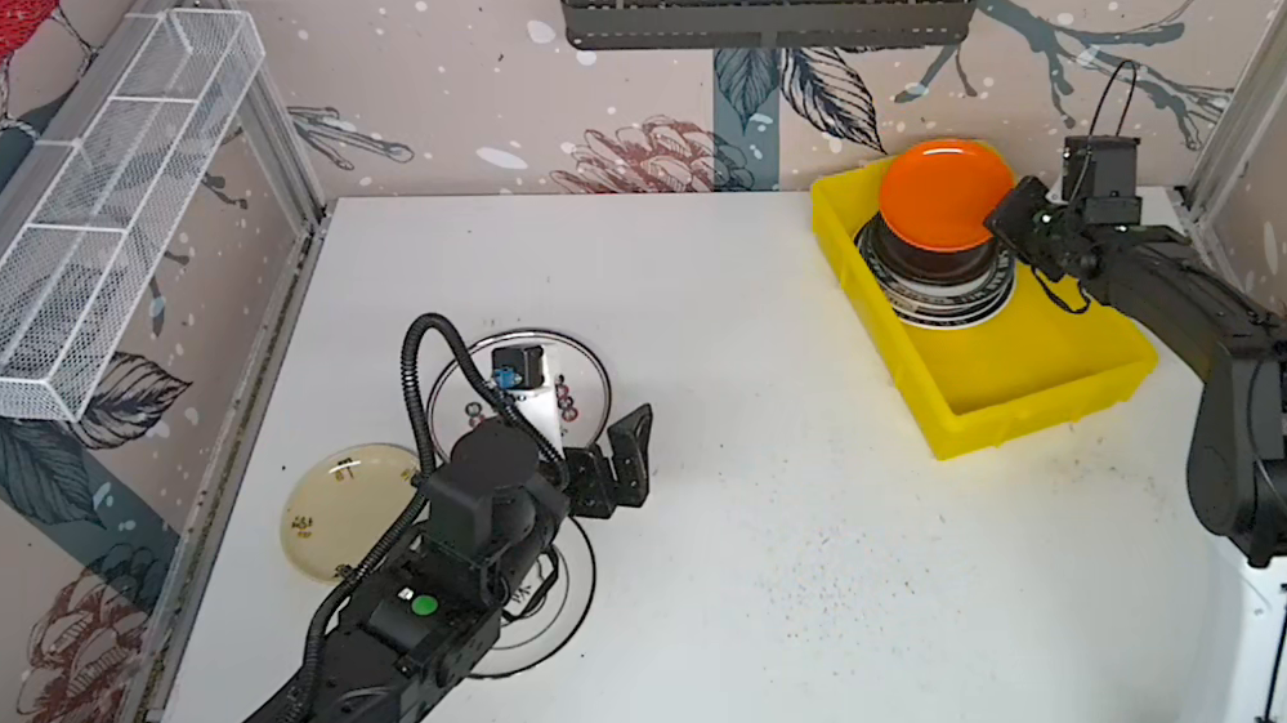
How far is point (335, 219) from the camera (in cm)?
125.2
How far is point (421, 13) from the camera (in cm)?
108.8
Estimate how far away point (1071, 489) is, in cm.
98.2
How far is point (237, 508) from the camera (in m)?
0.962
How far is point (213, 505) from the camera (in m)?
1.023
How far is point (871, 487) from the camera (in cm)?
97.2
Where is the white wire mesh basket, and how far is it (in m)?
(57, 294), 0.743 m
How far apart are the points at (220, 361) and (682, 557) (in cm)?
63.5
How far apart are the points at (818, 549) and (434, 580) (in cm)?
43.0
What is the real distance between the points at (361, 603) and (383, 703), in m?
0.070
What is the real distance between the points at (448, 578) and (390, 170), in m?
0.772
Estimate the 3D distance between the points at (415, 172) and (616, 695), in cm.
73.2
